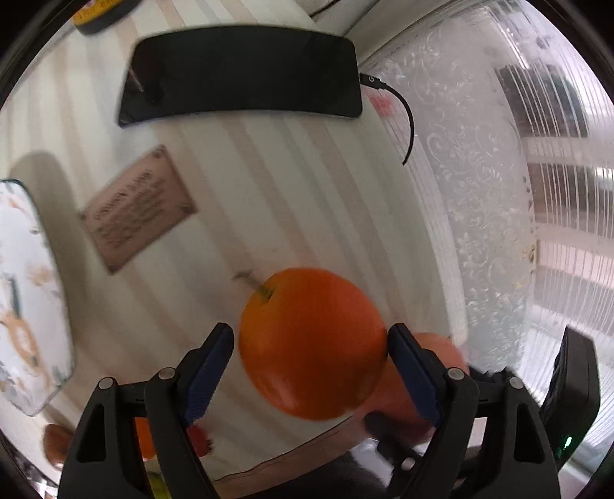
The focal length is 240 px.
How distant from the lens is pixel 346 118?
0.168 metres

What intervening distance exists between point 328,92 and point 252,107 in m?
0.061

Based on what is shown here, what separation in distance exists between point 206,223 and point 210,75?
0.114 metres

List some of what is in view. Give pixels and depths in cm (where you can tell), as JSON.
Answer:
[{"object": "oval deer plate", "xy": [27, 307]}, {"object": "brown label", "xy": [138, 211], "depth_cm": 13.5}, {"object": "red apple", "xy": [404, 397]}, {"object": "black phone", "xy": [238, 73], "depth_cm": 12.7}, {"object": "large orange", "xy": [311, 341]}, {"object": "frosted window", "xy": [517, 191]}]

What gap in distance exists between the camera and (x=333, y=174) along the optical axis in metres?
0.177

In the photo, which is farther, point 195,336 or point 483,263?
point 483,263

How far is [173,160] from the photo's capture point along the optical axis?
136 mm

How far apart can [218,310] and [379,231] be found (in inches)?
5.93

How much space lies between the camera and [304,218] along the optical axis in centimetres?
17.7

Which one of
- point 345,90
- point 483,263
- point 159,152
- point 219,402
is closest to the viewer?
point 159,152

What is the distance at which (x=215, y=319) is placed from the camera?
0.171 metres

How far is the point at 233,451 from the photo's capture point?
0.208 meters

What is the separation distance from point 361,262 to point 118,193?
207mm

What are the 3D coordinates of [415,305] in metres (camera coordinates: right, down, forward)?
(0.118, 0.050, 0.239)

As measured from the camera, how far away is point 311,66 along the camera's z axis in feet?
0.461

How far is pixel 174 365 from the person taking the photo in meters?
0.166

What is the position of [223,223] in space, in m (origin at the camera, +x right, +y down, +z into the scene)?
(-0.061, -0.026, 0.159)

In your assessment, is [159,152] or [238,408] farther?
[238,408]
